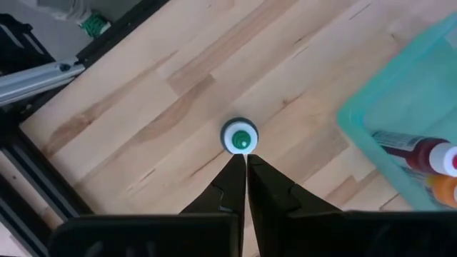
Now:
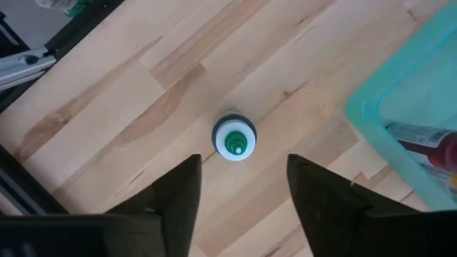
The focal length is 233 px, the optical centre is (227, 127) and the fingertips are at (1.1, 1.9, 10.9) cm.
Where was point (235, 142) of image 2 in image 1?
[241, 138]
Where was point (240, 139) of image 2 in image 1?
[245, 136]
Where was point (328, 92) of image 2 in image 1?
[322, 102]
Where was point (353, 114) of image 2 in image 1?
[343, 122]
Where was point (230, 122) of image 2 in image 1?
[237, 123]
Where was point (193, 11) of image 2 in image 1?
[205, 29]
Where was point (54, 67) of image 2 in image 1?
[82, 74]
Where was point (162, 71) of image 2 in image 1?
[176, 81]
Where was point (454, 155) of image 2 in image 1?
[427, 158]
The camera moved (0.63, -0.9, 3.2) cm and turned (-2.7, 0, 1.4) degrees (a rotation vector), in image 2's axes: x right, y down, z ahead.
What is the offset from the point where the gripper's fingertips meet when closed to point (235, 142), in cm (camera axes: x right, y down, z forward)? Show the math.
Same point in image 1: (241, 138)
Lens distortion: small, but there's too little parallax to triangulate reliably
Depth ≈ 15.2 cm
Right of the camera = (x - centre x) · depth / focal length = (235 - 227) · 15.2 / 233 = 0.5 cm
Down from the camera = (y - centre y) · depth / focal length = (142 - 127) · 15.2 / 233 = 1.0 cm
Offset = (right, down, depth) - fingertips = (0.5, 1.0, 15.2) - (1.1, 1.9, 10.9) = (-0.6, -0.9, 4.3) cm
Would the fingertips close on that exact spot? no
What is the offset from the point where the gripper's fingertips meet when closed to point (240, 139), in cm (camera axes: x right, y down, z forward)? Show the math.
Same point in image 1: (245, 136)
Lens distortion: small
With the camera's turn undone = (245, 136) rotated by (2.7, 0, -1.4) degrees = (245, 125)
Parallax in y = 125 - 139 = -14 px
Pixels from centre = 125 - 127 = -2 px
Depth = (focal length · move down - pixels from centre · move ahead) / parallax = (233 · (-0.9) - (-2) · 3.2) / (-14) = (-209.7 - (-6.4)) / (-14) = -203.3 / (-14) = 14.5 cm
Right of the camera = (x - centre x) · depth / focal length = (240 - 227) · 14.5 / 233 = 0.8 cm
Down from the camera = (y - centre y) · depth / focal length = (139 - 127) · 14.5 / 233 = 0.7 cm
Offset = (right, down, depth) - fingertips = (0.8, 0.7, 14.5) - (1.1, 1.9, 10.9) = (-0.3, -1.2, 3.6) cm
Would the fingertips close on that exact spot? no
